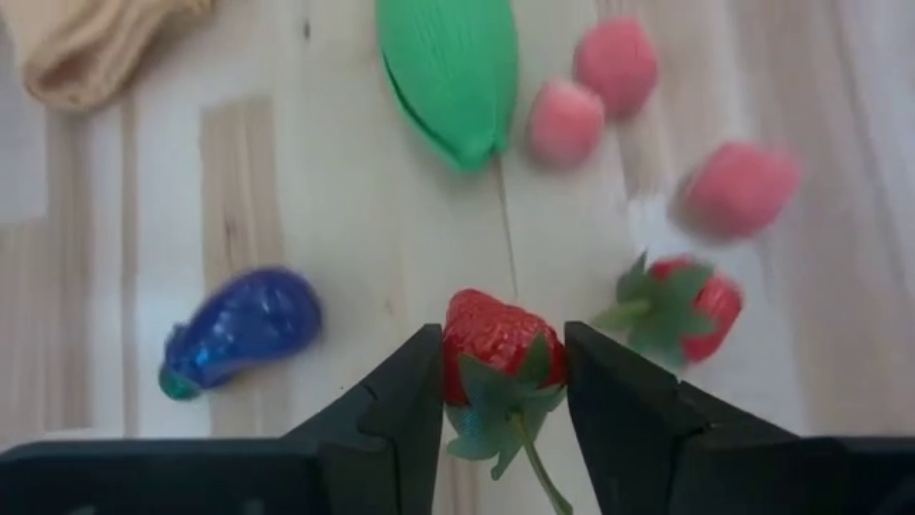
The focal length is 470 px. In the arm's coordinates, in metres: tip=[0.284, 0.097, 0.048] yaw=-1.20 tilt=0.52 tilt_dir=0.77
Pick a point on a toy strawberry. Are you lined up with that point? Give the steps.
Toy strawberry: pixel (503, 348)
Where the gripper would land: (504, 339)
Error right in the picture: about 0.002 m
Error up in the picture: about -0.002 m
Picture right, in the arm's axes = (cos(yaw), sin(yaw)) = (cos(-1.20), sin(-1.20)) = (0.362, -0.932)
Picture up, in the arm's axes = (-sin(yaw), cos(yaw)) = (0.932, 0.362)
Move = error right * picture right + error up * picture up = 0.002 * (0.362, -0.932) + (-0.002) * (0.932, 0.362) = (-0.001, -0.003) m
Target = tip + move = (0.284, 0.097) + (-0.001, -0.003) = (0.283, 0.094) m
Distance to move = sqrt((-0.001)^2 + (-0.003)^2) = 0.003 m
Lined up (within 0.02 m)? 0.003 < 0.02, so yes
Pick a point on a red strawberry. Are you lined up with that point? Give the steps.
Red strawberry: pixel (719, 301)
Where the gripper would land: (504, 339)
Error right in the picture: about 0.057 m
Error up in the picture: about 0.010 m
Picture right, in the arm's axes = (cos(yaw), sin(yaw)) = (cos(-1.20), sin(-1.20)) = (0.362, -0.932)
Picture up, in the arm's axes = (-sin(yaw), cos(yaw)) = (0.932, 0.362)
Move = error right * picture right + error up * picture up = 0.057 * (0.362, -0.932) + 0.010 * (0.932, 0.362) = (0.030, -0.050) m
Target = tip + move = (0.284, 0.097) + (0.030, -0.050) = (0.314, 0.047) m
Distance to move = sqrt(0.030^2 + (-0.050)^2) = 0.058 m
Lined up (within 0.02 m)? 0.058 >= 0.02, so no
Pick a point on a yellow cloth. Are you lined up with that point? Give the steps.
Yellow cloth: pixel (80, 37)
Where the gripper would land: (504, 339)
Error right in the picture: about -0.186 m
Error up in the picture: about 0.125 m
Picture right, in the arm's axes = (cos(yaw), sin(yaw)) = (cos(-1.20), sin(-1.20)) = (0.362, -0.932)
Picture up, in the arm's axes = (-sin(yaw), cos(yaw)) = (0.932, 0.362)
Move = error right * picture right + error up * picture up = -0.186 * (0.362, -0.932) + 0.125 * (0.932, 0.362) = (0.049, 0.219) m
Target = tip + move = (0.284, 0.097) + (0.049, 0.219) = (0.333, 0.316) m
Distance to move = sqrt(0.049^2 + 0.219^2) = 0.224 m
Lined up (within 0.02 m)? 0.224 >= 0.02, so no
